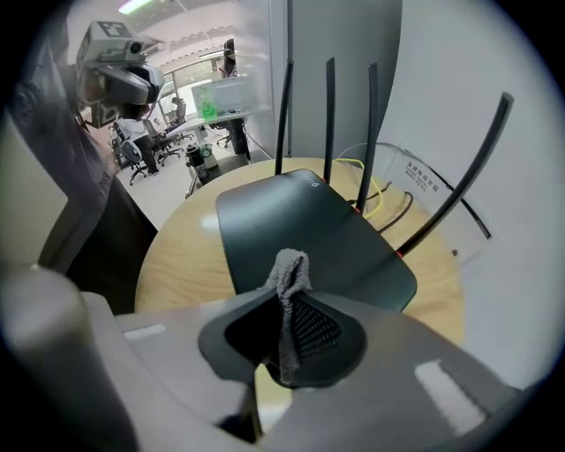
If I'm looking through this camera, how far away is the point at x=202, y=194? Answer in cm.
Looks like 26.7 cm.
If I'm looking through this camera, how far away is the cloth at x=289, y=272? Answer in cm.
Looks like 9.8 cm.
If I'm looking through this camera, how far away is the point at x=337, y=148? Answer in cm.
Looks like 45.7 cm.
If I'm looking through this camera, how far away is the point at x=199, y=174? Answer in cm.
Looks like 67.7 cm.
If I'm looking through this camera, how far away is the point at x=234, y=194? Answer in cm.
Looks like 19.1 cm.
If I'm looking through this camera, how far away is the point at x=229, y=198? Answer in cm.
Looks like 18.7 cm.
